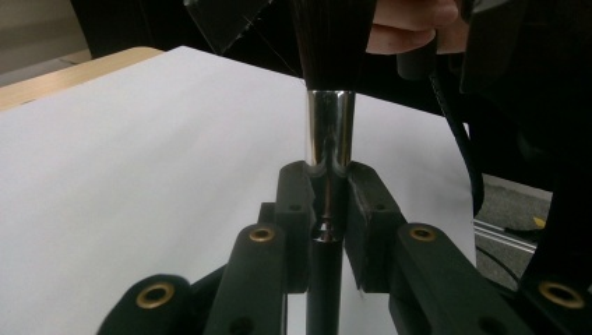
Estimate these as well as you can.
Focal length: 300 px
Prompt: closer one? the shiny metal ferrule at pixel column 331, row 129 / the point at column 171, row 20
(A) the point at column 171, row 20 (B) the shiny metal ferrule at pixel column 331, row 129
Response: B

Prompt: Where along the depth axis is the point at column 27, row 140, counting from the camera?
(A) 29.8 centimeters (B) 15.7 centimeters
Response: A

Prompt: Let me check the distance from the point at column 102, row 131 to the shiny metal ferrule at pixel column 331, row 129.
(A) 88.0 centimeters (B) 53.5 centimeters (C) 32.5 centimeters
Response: C

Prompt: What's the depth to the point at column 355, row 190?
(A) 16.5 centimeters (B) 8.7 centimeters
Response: B

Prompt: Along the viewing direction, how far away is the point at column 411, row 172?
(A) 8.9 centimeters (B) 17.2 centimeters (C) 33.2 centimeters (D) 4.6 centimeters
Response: C

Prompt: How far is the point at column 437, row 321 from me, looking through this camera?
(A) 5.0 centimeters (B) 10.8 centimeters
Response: A

